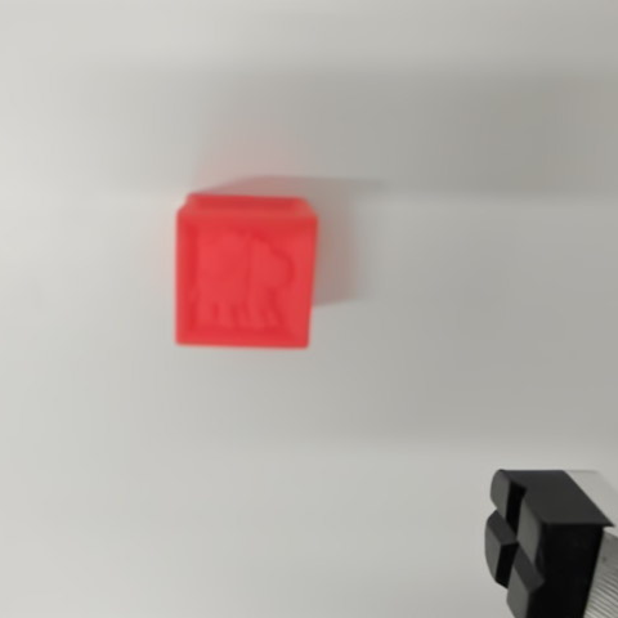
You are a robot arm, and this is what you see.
Edge to edge, the red cube spans 2.1 inches.
The scene depth at the red cube is 9.9 inches.
